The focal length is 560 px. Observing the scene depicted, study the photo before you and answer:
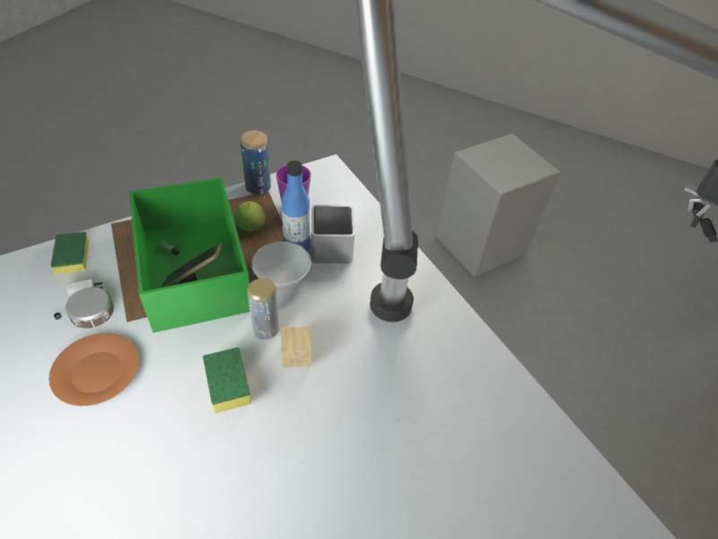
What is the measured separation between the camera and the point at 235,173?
2801mm

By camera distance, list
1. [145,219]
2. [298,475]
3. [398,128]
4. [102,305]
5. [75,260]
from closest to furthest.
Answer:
[398,128]
[298,475]
[102,305]
[75,260]
[145,219]

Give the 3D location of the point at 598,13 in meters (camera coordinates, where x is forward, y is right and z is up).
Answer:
(0.692, 0.295, 0.315)

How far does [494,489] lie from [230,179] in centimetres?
217.8

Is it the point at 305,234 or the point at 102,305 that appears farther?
the point at 305,234

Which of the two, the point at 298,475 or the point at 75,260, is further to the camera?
the point at 75,260

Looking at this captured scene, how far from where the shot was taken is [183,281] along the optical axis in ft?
3.819

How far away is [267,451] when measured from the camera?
968 millimetres

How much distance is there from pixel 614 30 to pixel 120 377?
0.972m

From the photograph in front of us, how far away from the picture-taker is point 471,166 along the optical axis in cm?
218.4

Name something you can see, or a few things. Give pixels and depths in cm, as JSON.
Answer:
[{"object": "bowl", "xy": [281, 263], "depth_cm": 125.5}, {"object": "jar", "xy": [256, 162], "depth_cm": 133.0}, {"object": "can", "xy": [263, 308], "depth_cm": 104.2}, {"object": "bin", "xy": [332, 225], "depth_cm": 131.5}]

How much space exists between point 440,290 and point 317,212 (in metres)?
0.330

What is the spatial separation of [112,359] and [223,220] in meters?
0.423

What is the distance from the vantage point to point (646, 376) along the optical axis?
214.6 centimetres

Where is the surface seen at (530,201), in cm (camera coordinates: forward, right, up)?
(223.6, 68.6, 27.1)

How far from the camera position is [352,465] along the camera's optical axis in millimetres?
960

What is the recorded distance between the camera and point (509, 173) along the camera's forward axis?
2.167 meters

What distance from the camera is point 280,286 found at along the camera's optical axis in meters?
1.172
